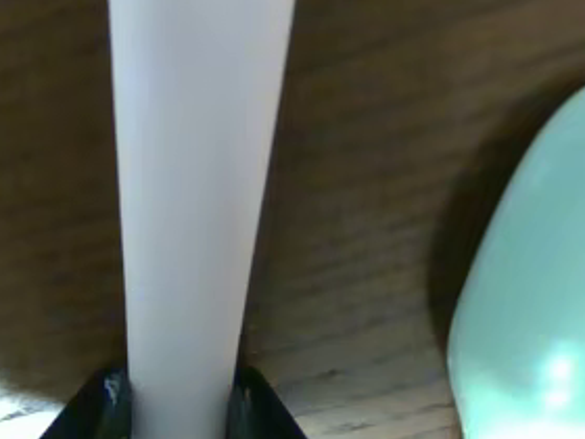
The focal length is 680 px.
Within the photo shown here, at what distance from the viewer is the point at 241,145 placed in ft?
0.264

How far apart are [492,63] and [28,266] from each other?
65mm

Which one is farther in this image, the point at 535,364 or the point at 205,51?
the point at 535,364

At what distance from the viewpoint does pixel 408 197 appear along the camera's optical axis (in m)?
0.093

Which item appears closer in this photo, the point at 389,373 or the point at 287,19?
the point at 287,19

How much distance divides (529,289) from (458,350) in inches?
0.47

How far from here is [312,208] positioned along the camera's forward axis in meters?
0.091

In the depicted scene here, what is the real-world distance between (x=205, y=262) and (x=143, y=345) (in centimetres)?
1.5

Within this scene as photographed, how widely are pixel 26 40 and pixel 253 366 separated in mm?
54

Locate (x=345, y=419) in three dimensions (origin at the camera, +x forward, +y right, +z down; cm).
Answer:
(10.4, 0.7, 2.9)

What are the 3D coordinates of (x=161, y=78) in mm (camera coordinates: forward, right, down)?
(75, -15, -16)

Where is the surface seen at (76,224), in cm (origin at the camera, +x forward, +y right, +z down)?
(8.6, -2.8, 0.1)

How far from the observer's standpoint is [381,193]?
0.092 m

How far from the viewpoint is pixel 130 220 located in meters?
0.082

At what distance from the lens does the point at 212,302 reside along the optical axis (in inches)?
3.46

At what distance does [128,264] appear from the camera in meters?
0.085

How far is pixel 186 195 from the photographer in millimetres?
80

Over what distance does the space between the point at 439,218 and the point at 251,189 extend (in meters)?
0.027

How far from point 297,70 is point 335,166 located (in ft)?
0.045

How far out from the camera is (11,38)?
7.6cm
